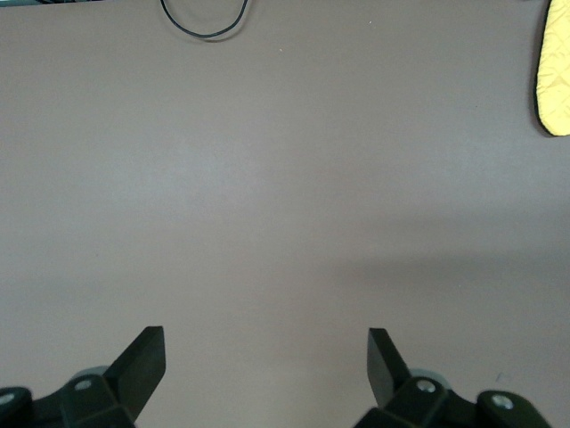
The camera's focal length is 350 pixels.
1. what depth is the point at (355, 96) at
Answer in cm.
approx. 58.1 cm
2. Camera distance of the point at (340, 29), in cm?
approx. 57.5 cm
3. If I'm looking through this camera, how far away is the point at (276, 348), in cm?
approx. 61.9 cm
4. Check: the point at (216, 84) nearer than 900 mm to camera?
yes
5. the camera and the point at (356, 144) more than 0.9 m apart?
no
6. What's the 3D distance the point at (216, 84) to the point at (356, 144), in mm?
approx. 261 mm
